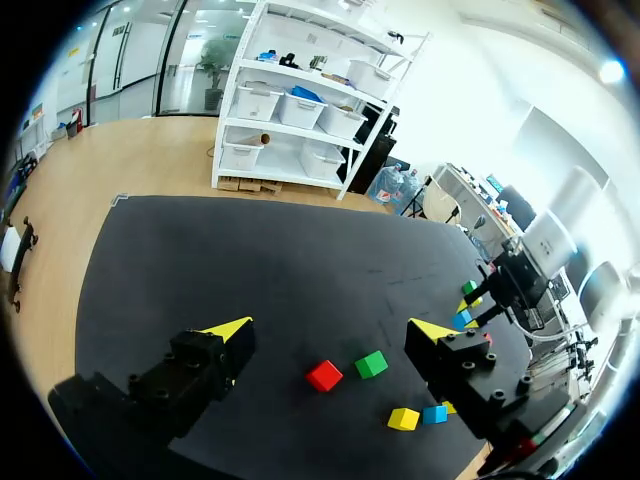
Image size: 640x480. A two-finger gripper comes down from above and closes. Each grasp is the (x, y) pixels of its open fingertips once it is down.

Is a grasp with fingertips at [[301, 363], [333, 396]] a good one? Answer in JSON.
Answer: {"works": true}

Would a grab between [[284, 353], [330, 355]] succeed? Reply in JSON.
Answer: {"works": false, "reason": "slips"}

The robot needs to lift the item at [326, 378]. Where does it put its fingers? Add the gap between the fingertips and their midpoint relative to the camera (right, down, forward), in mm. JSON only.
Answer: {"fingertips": [[298, 391], [339, 362]], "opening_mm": 72, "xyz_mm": [-12, 170, 232]}

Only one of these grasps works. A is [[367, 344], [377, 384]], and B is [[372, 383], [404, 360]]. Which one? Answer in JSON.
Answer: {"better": "A", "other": "slips"}

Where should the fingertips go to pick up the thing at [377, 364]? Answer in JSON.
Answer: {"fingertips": [[347, 378], [384, 354]]}

